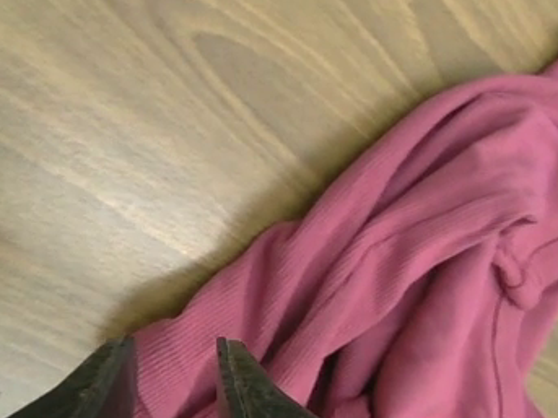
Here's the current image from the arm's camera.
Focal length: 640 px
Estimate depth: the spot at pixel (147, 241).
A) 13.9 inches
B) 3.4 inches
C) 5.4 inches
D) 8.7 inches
D
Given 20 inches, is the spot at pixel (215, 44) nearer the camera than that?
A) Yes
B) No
A
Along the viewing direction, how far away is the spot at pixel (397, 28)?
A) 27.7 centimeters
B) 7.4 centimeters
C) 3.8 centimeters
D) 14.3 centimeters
A
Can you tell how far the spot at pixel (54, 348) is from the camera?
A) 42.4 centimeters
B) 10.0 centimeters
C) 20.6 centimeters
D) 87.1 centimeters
C
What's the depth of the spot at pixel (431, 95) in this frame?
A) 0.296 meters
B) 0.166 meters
A
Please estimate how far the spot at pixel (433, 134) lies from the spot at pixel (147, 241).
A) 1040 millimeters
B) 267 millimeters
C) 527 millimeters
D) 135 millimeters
D
